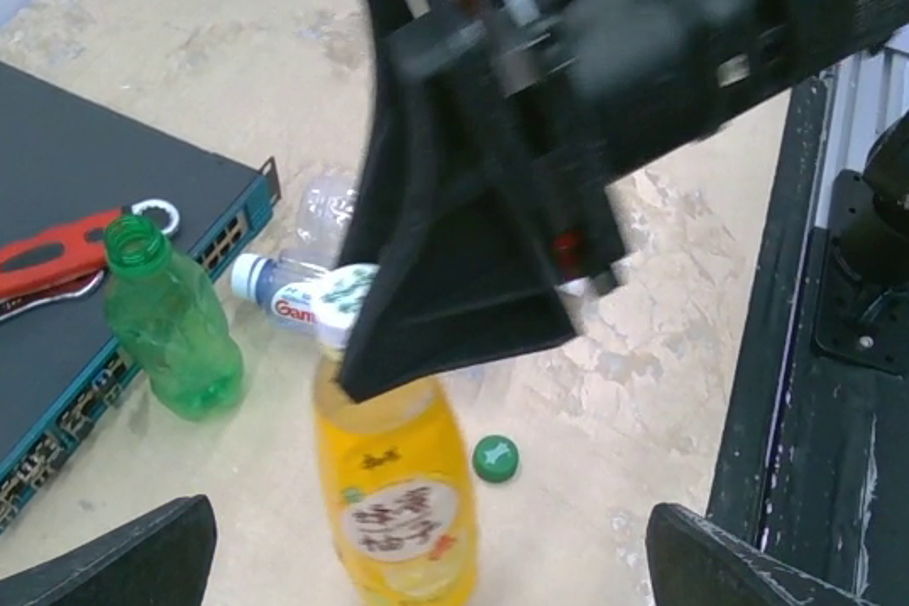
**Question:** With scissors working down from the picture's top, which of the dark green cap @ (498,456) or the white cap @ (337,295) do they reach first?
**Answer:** the white cap

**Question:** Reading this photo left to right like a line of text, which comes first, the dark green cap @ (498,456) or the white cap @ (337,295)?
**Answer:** the white cap

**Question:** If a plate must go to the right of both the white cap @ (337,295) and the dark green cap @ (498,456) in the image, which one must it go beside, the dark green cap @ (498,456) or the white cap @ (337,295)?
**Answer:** the dark green cap

